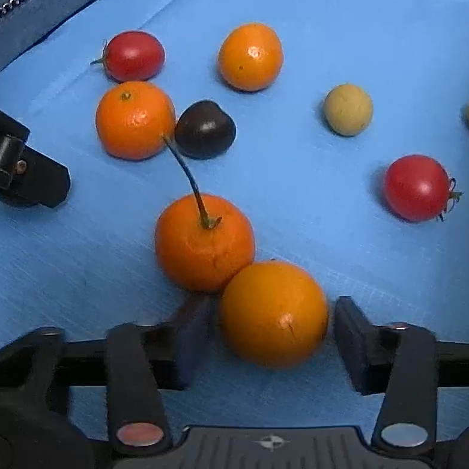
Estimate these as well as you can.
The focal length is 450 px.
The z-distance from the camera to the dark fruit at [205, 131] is 0.209 metres.
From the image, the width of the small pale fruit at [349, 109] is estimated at 0.027 metres.
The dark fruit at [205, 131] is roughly 0.028 metres across.
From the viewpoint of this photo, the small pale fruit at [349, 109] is 0.230 metres away.
